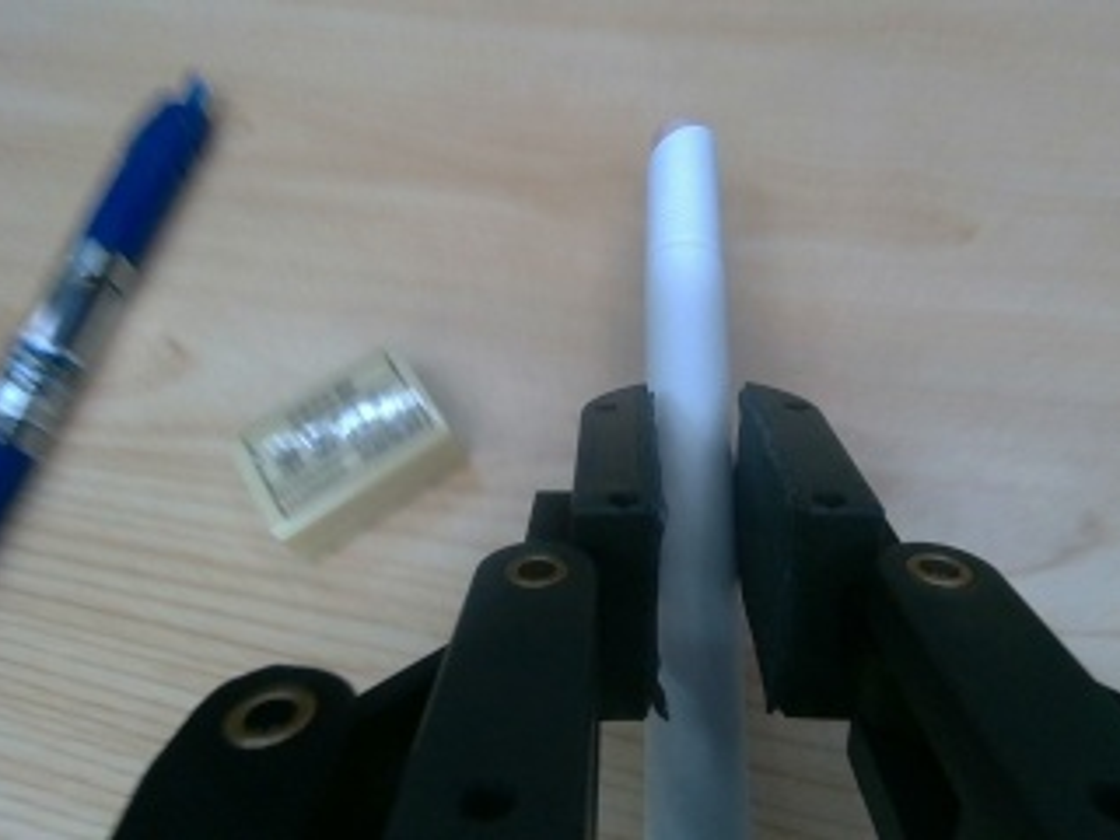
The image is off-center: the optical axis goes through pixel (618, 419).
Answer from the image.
Locate the small pale eraser in 3D relative to the camera. Output x, y, z in cm, where the axes are x right, y down, z forward.
(-4.3, 0.4, 12.4)
